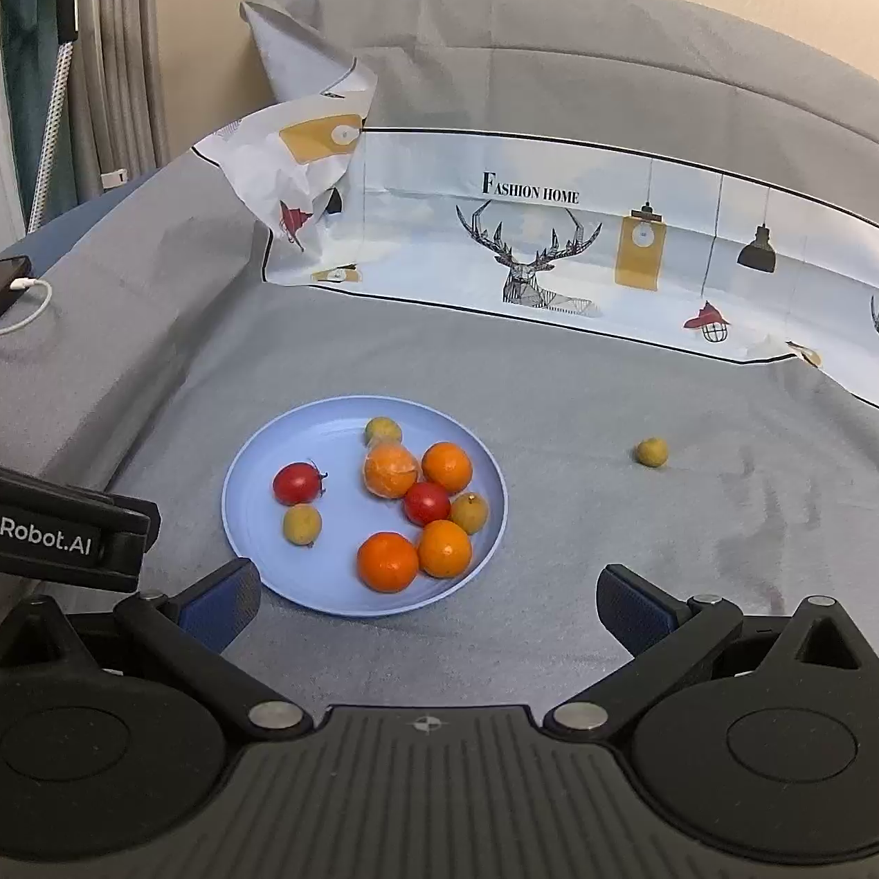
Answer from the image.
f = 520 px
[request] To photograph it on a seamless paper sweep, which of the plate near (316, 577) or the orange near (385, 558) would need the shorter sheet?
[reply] the orange
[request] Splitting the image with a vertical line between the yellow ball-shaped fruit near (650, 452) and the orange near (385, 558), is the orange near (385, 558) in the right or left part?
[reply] left
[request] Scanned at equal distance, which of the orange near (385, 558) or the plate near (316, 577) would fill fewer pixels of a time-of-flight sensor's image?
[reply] the orange
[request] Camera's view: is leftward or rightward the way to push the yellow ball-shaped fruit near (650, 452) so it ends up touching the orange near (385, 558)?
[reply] leftward
